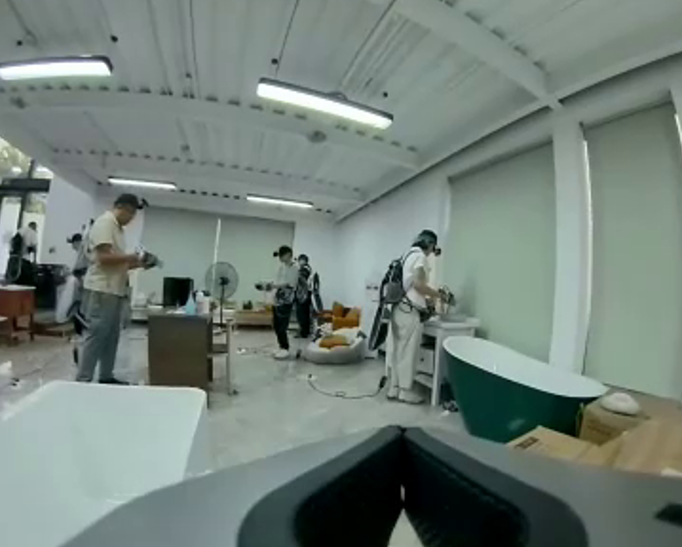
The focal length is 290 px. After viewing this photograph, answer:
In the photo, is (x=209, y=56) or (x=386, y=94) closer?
(x=209, y=56)

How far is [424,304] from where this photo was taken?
2.430 metres

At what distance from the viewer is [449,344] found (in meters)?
2.143

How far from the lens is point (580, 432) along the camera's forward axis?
101.4 centimetres

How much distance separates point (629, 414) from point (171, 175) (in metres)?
5.798

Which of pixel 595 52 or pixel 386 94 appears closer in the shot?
pixel 595 52

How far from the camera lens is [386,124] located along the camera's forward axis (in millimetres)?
2434

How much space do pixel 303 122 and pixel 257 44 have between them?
112.7cm

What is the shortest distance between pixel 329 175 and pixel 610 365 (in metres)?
4.487

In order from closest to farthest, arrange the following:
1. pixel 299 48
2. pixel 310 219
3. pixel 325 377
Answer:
pixel 299 48 < pixel 325 377 < pixel 310 219

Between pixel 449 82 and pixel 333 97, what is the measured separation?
1.037 metres

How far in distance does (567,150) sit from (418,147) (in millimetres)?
1945

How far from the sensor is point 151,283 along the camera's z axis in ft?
17.174

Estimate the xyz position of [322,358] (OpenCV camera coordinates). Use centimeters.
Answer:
(-26.5, 110.1, 367.8)

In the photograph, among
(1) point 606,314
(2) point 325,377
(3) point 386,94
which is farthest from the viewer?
(2) point 325,377

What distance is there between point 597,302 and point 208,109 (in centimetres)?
404.6

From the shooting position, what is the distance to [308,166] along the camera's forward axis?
435.0 cm

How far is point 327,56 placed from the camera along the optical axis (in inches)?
81.43

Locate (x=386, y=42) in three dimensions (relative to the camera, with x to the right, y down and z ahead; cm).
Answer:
(28.0, -177.6, 186.0)

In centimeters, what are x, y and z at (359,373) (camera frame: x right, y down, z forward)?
(20.7, 120.1, 332.6)

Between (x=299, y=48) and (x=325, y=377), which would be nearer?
(x=299, y=48)

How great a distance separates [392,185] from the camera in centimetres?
427.5

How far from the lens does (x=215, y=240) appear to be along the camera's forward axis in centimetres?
525.3
